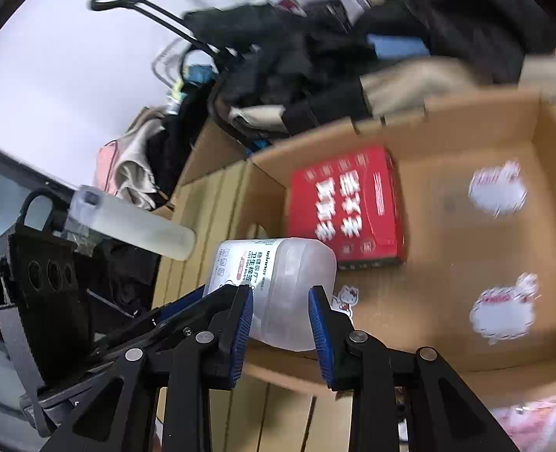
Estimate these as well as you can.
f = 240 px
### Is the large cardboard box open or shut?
Open at the top.

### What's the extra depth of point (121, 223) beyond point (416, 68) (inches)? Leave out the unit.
3.7

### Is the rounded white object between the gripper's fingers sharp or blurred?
Blurred, apparently by motion.

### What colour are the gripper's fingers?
The gripper's fingers are black.

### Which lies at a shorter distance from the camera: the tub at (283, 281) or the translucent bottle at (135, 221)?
tub

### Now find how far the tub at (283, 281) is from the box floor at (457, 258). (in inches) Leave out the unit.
5.8

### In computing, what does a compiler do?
Translates source code into another form, typically machine code.

